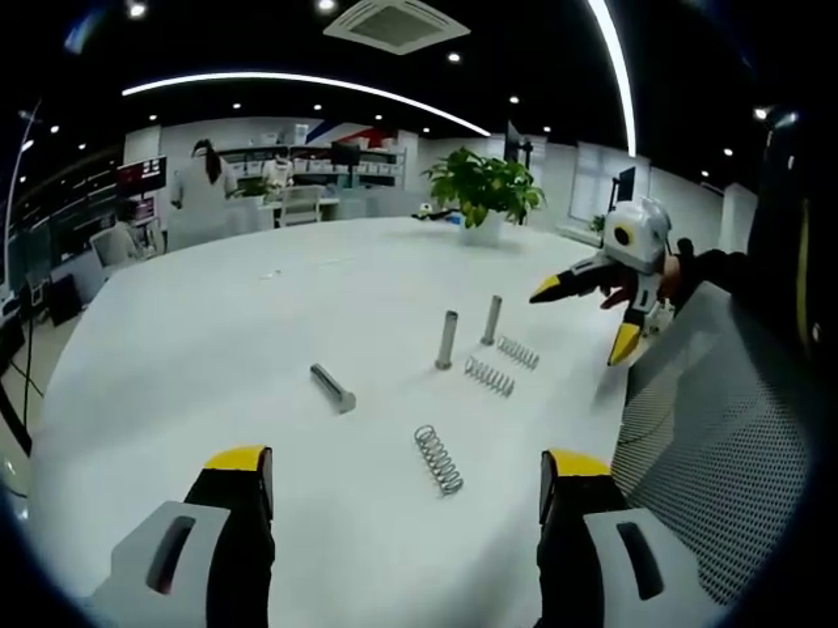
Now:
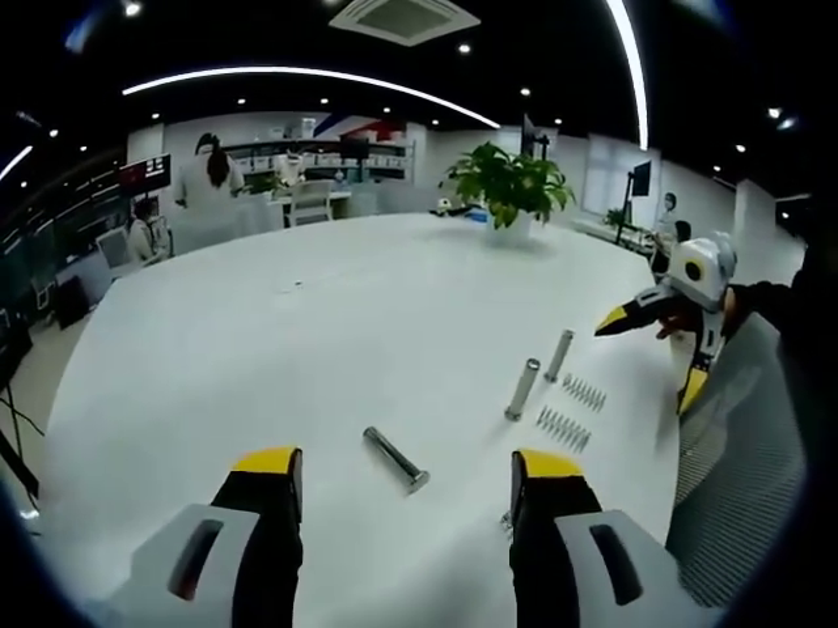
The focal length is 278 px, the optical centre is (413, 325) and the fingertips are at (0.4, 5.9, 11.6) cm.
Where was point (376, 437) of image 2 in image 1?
[319, 371]
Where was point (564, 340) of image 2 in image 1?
[495, 305]
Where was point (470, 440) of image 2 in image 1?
[401, 379]
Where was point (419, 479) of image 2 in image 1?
[345, 398]
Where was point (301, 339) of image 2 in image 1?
[275, 311]
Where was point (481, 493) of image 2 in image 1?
[402, 418]
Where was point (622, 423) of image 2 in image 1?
[557, 381]
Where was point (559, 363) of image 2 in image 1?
[493, 327]
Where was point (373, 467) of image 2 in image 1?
[315, 393]
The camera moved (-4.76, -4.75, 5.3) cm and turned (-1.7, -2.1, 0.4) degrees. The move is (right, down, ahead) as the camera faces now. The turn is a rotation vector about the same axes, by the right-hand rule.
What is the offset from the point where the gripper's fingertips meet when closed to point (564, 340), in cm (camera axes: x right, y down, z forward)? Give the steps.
Match in image 1: (495, 305)
Lens distortion: too large to triangulate
Estimated depth ≈ 24.5 cm
Right of the camera ≈ 15.0 cm
Down from the camera ≈ 1.6 cm
Offset = (right, down, depth) - fingertips = (15.0, 1.6, 24.5) - (0.4, 5.9, 11.6) = (14.6, -4.3, 12.9) cm
Between the fingers? no
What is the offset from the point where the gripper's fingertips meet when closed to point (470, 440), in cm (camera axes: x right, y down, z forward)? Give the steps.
Match in image 1: (401, 379)
Lens distortion: too large to triangulate
Estimated depth ≈ 20.3 cm
Right of the camera ≈ 4.5 cm
Down from the camera ≈ 9.1 cm
Offset = (right, down, depth) - fingertips = (4.5, 9.1, 20.3) - (0.4, 5.9, 11.6) = (4.1, 3.2, 8.7) cm
Between the fingers? no
